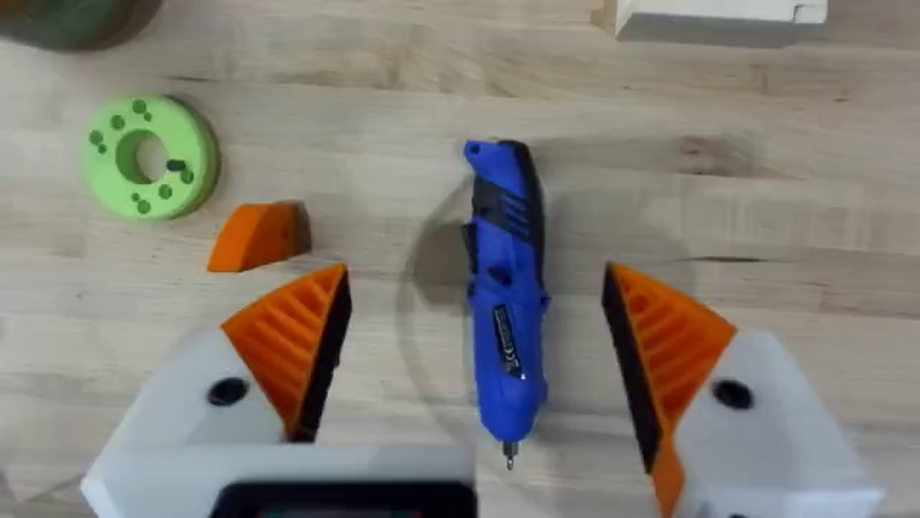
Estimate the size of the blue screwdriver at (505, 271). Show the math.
Real size ≈ 21.3 cm
Opposite edges: (499, 141), (515, 454)
Size in pixels = sqrt((515 - 499)^2 + (454 - 141)^2) = 313 px
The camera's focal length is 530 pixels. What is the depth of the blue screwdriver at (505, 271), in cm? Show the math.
Depth = focal length * real size / size in pixels = 530 * 21.3 / 313 = 36.1 cm
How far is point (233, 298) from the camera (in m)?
0.392
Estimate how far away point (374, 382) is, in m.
0.392
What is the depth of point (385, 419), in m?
0.394
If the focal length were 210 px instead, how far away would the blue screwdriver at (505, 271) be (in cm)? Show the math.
Depth = focal length * real size / size in pixels = 210 * 21.3 / 313 = 14.3 cm
